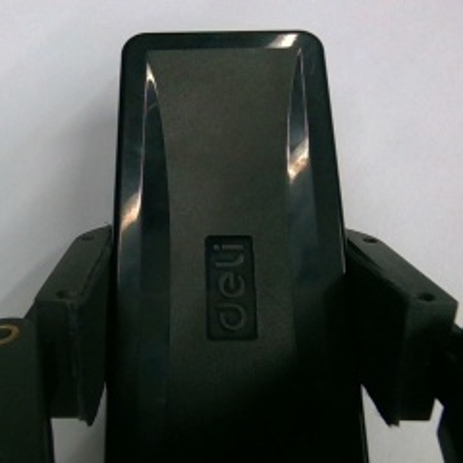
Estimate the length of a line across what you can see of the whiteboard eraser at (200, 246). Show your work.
True size ≈ 4.5 cm
Opposite edges: (114, 248), (342, 245)
Size in pixels = √((342 − 114)² + (248 − 245)²) = 228 px
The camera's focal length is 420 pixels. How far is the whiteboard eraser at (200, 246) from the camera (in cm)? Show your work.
Depth = focal length × true size ÷ size in pixels = 420 × 4.5 ÷ 228 = 8.3 cm
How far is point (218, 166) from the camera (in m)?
0.09
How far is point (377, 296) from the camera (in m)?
0.07
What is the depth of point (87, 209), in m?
0.13
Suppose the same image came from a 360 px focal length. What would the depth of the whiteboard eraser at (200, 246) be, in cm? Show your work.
Depth = focal length × true size ÷ size in pixels = 360 × 4.5 ÷ 228 = 7.1 cm
